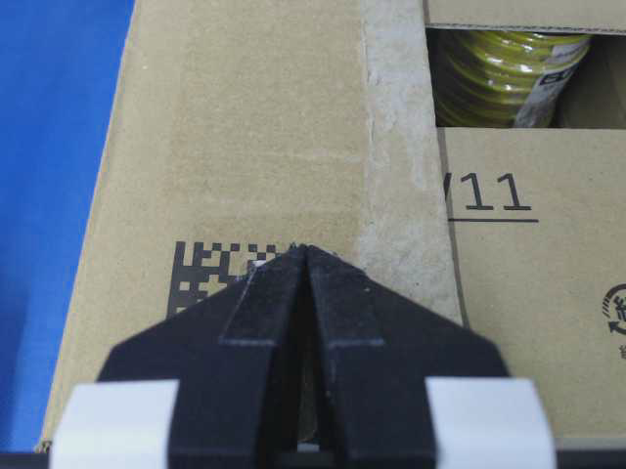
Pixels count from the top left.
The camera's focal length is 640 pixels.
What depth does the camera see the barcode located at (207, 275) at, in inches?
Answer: 6.4 in
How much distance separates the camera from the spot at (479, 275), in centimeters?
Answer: 17.0 cm
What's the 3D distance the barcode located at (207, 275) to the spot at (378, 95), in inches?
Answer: 3.2 in
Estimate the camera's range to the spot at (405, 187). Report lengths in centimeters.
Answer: 18.0 cm
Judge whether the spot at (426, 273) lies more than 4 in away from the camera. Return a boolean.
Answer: true
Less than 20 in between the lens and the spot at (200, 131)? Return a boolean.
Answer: true
